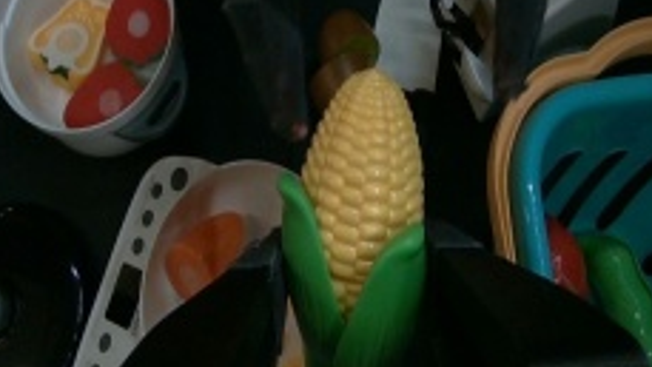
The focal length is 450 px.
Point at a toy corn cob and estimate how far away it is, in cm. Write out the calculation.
Position in the image: (351, 229)
Edge pixels: (286, 241), (422, 241)
Span in the image = 422 - 286 = 136 px
Actual span ≈ 3.4 cm
Depth = focal length · actual span / span in the image = 450 · 3.4 / 136 = 11.2 cm
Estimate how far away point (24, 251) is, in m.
0.299
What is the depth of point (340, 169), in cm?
11.0
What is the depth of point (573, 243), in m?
0.279
